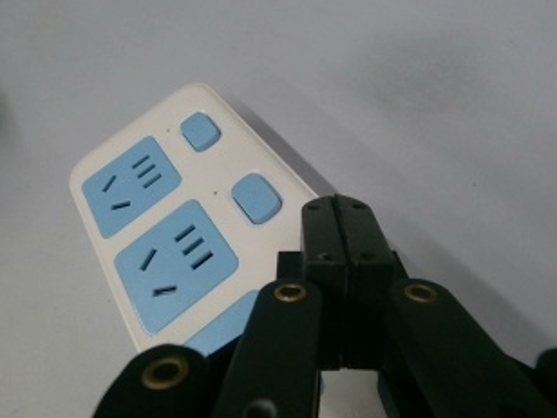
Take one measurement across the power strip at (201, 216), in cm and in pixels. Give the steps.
True size: about 6.9 cm
Endpoints: (109, 283), (281, 160)
Size in the image = sqrt((281 - 109)^2 + (283 - 160)^2) = 211 px
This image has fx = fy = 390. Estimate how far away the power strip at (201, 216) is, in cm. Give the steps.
Depth = focal length * true size / size in the image = 390 * 6.9 / 211 = 12.8 cm
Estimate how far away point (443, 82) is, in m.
0.17
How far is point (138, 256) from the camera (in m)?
0.13
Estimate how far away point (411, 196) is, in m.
0.15
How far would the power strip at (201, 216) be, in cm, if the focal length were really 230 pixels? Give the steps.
Depth = focal length * true size / size in the image = 230 * 6.9 / 211 = 7.5 cm
